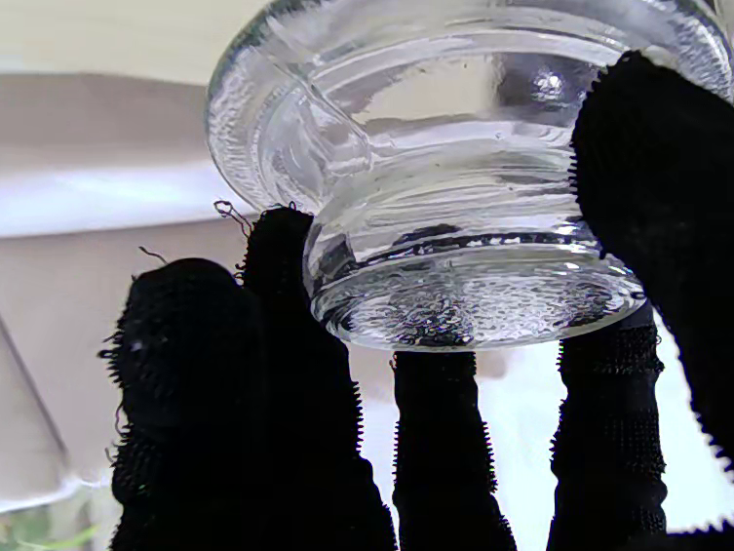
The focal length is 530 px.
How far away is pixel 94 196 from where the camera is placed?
502 mm

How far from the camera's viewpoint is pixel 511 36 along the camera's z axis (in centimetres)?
8.6

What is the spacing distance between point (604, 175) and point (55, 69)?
442 millimetres

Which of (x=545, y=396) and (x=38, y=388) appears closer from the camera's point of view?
(x=38, y=388)

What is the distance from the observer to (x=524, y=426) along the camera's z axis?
0.555 meters

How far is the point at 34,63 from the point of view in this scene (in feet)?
1.303

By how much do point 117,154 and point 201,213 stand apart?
0.083 m

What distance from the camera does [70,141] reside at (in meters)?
0.486

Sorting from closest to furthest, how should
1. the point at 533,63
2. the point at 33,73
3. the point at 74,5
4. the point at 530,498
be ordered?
the point at 533,63, the point at 74,5, the point at 33,73, the point at 530,498

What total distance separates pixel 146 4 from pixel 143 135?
0.173m

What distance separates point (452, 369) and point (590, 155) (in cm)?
8.3

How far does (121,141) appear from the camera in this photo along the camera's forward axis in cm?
50.0

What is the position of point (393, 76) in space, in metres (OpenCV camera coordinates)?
(0.005, -0.035, 0.095)

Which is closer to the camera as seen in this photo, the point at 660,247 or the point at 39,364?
the point at 660,247

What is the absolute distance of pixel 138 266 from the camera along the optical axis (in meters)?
0.514

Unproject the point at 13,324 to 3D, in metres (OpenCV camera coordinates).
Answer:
(-0.279, 0.039, 0.476)

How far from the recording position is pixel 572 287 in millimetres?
99

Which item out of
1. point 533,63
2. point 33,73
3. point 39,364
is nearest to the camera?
point 533,63

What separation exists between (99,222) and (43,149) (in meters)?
0.071

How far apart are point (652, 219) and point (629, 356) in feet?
0.235

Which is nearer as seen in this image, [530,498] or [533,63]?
[533,63]

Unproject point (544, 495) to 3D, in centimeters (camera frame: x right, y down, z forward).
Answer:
(19.0, 23.6, 54.7)

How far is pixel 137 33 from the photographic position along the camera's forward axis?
0.376 metres
